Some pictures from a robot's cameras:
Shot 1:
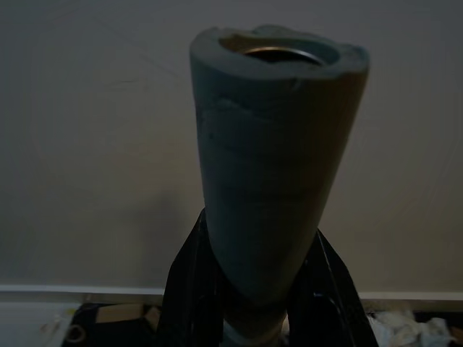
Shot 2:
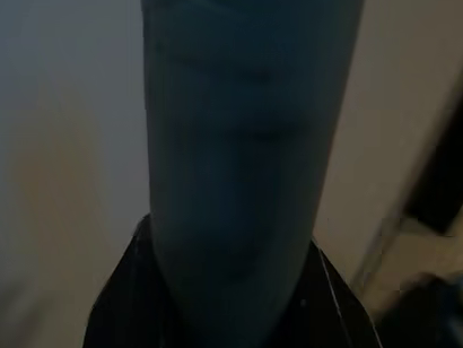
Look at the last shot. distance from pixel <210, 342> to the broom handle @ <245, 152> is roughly 33 millimetres
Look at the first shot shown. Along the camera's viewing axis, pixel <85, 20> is 293 millimetres out.
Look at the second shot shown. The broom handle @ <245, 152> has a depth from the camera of 55 millimetres.
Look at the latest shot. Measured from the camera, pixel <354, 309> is 74 millimetres away.
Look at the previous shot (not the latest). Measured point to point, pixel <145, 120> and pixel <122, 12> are 130 millimetres apart.
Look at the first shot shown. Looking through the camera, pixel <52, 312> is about 837 millimetres away.
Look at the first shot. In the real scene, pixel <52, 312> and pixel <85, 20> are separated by 858 millimetres, point to point.
